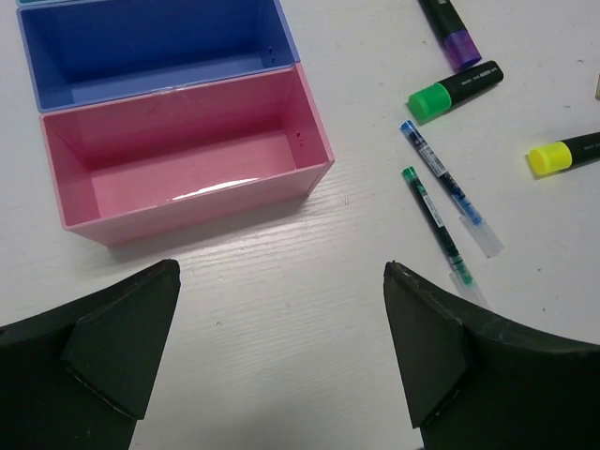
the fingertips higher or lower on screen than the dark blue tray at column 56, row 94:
lower
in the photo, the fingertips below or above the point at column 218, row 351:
above
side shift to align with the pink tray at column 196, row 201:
5.6 cm to the left
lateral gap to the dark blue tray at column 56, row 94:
16.2 cm to the left
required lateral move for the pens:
right
